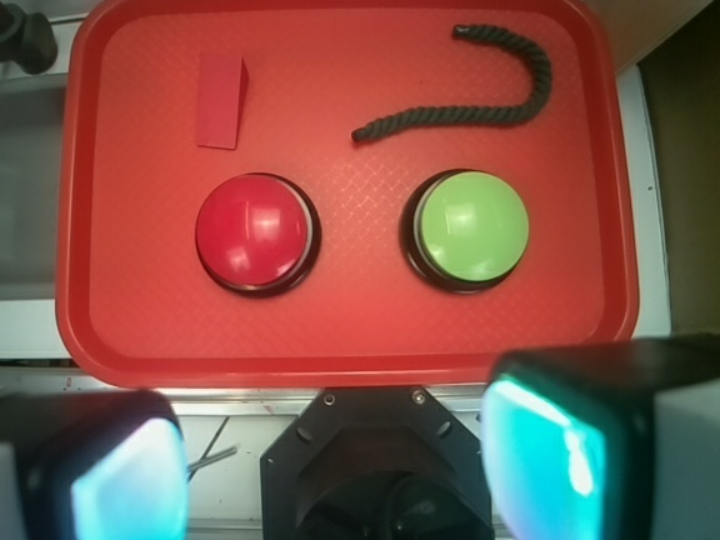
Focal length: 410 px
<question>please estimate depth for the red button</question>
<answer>Approximately 26.9 centimetres.</answer>
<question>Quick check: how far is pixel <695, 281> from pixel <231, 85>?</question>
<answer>Approximately 37.9 centimetres.</answer>
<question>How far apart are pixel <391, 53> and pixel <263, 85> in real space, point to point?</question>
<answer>Approximately 10.2 centimetres.</answer>
